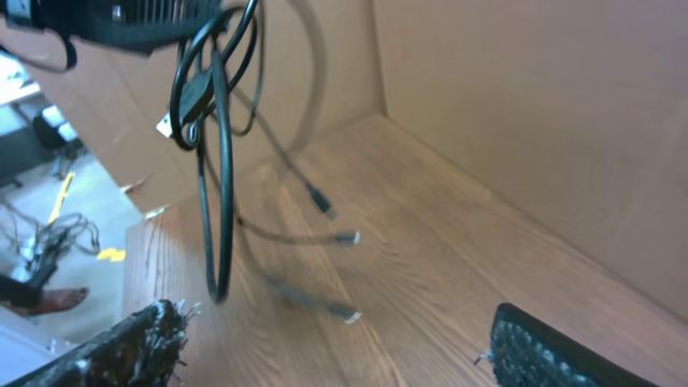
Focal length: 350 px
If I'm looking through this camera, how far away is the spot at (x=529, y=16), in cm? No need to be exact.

50

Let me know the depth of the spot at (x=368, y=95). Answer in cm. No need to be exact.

108

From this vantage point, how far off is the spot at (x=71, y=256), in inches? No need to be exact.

87

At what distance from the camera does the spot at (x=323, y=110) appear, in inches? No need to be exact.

41

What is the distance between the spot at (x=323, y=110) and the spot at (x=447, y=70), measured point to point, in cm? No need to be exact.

42

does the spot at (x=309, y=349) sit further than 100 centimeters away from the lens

no

